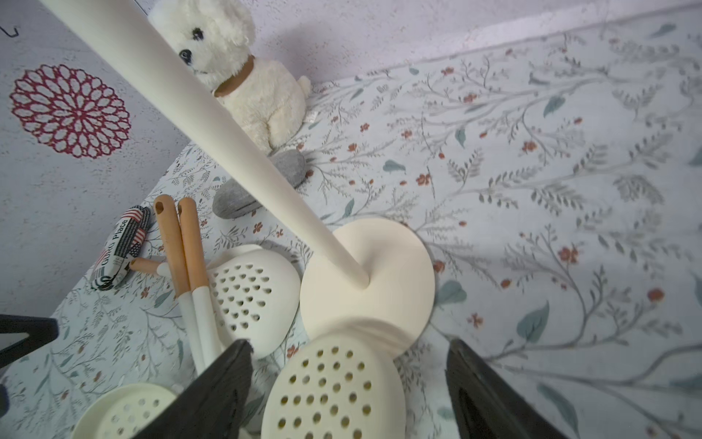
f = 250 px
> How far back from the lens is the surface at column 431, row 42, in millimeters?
Around 428 mm.
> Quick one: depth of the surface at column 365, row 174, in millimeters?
Around 330 mm.
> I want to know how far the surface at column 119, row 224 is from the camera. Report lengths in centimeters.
Around 45.2 cm.
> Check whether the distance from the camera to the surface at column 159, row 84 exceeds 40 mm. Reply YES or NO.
YES.
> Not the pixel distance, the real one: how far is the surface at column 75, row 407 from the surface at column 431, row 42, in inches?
Around 28.4 in.
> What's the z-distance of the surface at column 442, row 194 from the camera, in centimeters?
Around 26.7 cm.
